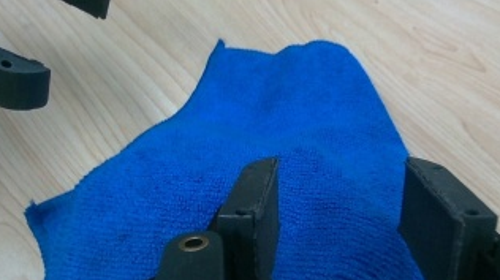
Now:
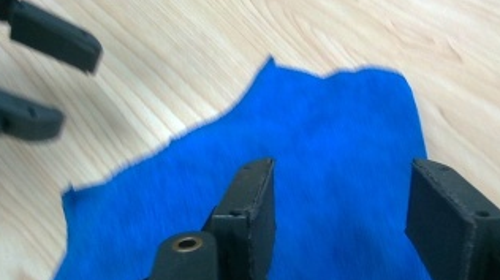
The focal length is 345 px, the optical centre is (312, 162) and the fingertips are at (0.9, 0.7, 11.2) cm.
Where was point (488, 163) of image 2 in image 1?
out of view
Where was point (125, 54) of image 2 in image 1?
[134, 50]
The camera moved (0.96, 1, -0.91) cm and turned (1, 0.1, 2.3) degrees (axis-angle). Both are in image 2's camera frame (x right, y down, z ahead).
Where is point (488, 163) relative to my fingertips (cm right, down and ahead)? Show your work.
Same point in image 1: out of view, so can't triangulate
Depth by eye: about 19.8 cm
Right of the camera = (x - centre x) * depth / focal length = (488 - 312) * 19.8 / 345 = 10.1 cm
Down from the camera = (y - centre y) * depth / focal length = (163 - 162) * 19.8 / 345 = 0.1 cm
Offset = (right, down, depth) - fingertips = (10.1, 0.1, 19.8) - (0.9, 0.7, 11.2) = (9.2, -0.6, 8.6) cm
If I closed now, would that point be between the fingertips? no
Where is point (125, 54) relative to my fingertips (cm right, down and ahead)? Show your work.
Same point in image 1: (134, 50)
Lens distortion: small
With the camera's turn undone = (134, 50) rotated by (-1, -0.1, -2.3) degrees = (130, 64)
Disparity in y = 64 - 54 = 10 px
Pixels from centre = 64 - 162 = -98 px
Depth = (focal length * move down - pixels from centre * move ahead) / disparity = (345 * 1 - (-98) * (-0.91)) / 10 = (345 - 89.18) / 10 = 255.82 / 10 = 25.6 cm
Right of the camera: about -14.0 cm
Down from the camera: about -8.1 cm
Offset = (right, down, depth) - fingertips = (-14.0, -8.1, 25.6) - (0.9, 0.7, 11.2) = (-14.9, -8.8, 14.4) cm
If I closed now, would that point be between the fingertips? no
